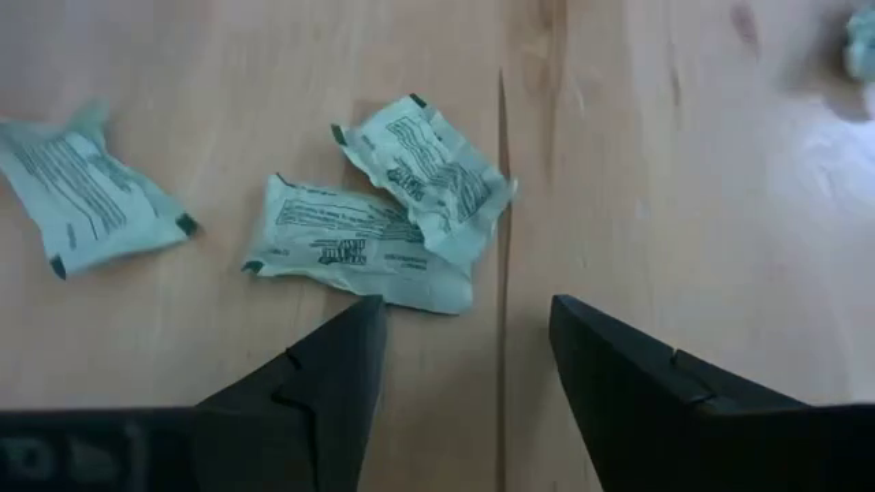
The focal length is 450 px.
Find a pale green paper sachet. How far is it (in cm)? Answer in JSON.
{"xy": [417, 159], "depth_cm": 12.0}
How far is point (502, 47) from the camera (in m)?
0.141
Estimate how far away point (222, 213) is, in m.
0.117
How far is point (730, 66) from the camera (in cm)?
14.3
